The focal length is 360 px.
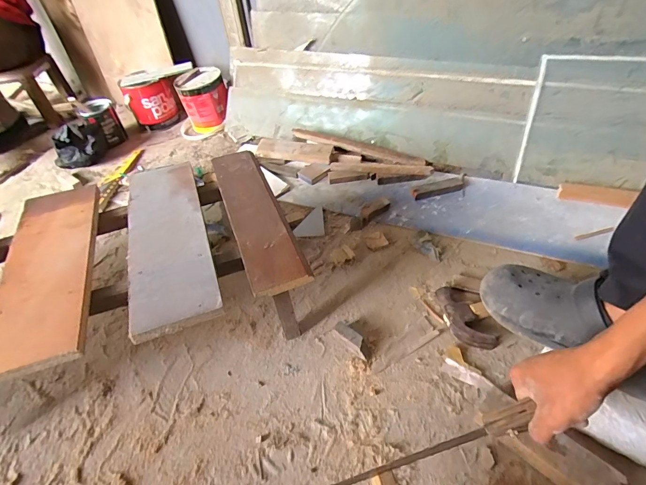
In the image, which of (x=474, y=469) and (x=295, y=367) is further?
(x=295, y=367)

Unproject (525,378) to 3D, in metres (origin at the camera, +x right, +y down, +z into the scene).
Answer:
(0.213, 0.143, 0.384)

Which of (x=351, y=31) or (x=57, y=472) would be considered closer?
(x=57, y=472)

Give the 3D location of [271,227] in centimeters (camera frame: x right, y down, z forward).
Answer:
(-7.9, -2.3, 55.8)

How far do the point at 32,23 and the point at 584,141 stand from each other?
5.799 ft

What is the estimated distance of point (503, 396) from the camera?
0.536 m

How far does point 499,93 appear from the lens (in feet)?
2.960

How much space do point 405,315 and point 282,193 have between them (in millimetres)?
449

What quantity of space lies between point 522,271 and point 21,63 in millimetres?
1691

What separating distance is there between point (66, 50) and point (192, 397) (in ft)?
5.037

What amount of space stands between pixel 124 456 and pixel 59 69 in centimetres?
152.0

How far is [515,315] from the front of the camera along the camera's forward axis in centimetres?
54.5

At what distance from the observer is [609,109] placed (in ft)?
2.699

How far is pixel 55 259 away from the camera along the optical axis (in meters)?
0.520

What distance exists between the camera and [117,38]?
1262mm

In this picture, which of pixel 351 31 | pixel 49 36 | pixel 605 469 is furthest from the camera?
pixel 49 36

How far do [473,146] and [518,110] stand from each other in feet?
0.422

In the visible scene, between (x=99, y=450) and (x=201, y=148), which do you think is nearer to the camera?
(x=99, y=450)

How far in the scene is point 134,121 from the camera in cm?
127.3

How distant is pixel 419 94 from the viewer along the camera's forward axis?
3.193 feet

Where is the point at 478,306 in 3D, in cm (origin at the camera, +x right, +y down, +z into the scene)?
(27.5, 11.3, 64.5)

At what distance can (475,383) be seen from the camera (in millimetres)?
576

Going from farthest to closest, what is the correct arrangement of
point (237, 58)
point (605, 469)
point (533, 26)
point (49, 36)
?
point (49, 36)
point (237, 58)
point (533, 26)
point (605, 469)
